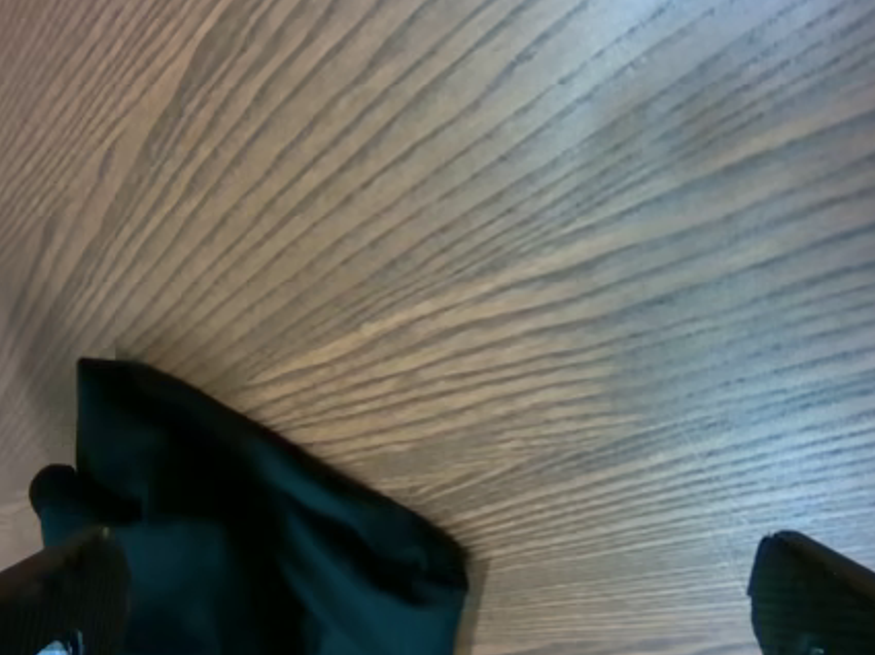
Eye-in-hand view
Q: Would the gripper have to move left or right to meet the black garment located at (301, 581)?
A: Left.
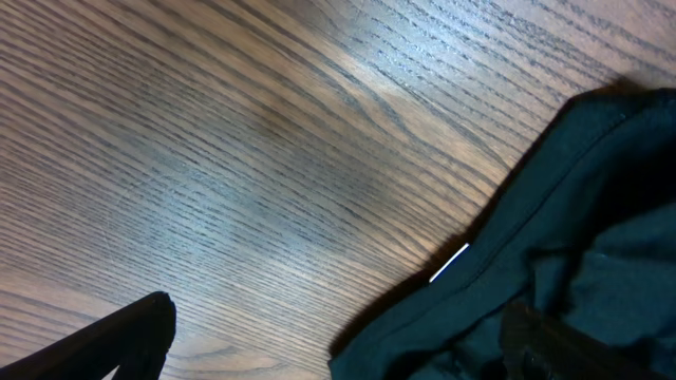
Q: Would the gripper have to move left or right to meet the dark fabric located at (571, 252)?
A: Right.
